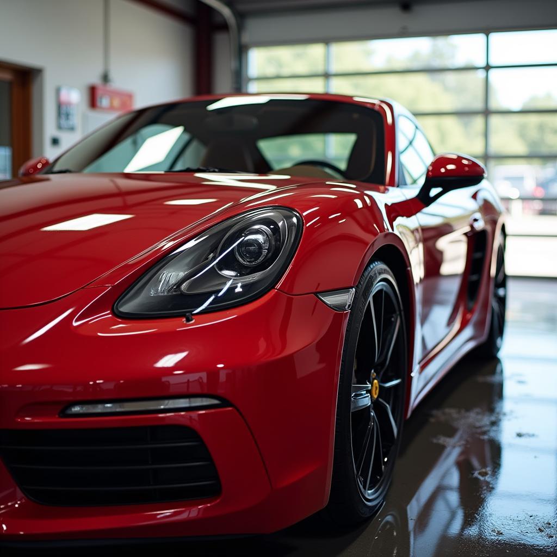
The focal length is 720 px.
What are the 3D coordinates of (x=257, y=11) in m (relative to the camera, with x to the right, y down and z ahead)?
(-0.32, -4.03, 10.91)

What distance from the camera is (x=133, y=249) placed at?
1.46m

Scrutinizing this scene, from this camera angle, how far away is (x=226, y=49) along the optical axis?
444 inches

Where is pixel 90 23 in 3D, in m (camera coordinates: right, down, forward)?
(-2.23, -3.02, 8.56)

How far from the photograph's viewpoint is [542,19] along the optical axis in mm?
9727

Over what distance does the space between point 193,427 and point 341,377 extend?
38cm

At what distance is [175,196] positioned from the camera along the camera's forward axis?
68.0 inches

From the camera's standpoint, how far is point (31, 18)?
7.61 metres

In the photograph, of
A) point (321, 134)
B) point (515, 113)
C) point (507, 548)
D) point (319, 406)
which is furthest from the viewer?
point (515, 113)

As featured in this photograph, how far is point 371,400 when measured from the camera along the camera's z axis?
177cm

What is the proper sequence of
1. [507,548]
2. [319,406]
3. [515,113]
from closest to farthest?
[319,406], [507,548], [515,113]

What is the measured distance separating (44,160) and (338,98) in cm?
117

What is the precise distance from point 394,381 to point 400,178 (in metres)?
0.70

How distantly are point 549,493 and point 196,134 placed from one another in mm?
1642

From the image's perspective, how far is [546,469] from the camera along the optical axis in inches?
86.8

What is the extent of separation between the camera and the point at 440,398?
3.04m

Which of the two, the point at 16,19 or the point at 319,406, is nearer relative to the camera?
the point at 319,406

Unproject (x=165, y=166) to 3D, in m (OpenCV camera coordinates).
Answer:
(-0.39, -0.39, 2.52)

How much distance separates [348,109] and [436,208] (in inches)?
18.2

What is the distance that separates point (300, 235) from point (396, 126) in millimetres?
1121

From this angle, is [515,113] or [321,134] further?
[515,113]

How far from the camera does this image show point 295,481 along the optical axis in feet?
4.47

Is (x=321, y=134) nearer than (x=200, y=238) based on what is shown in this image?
No
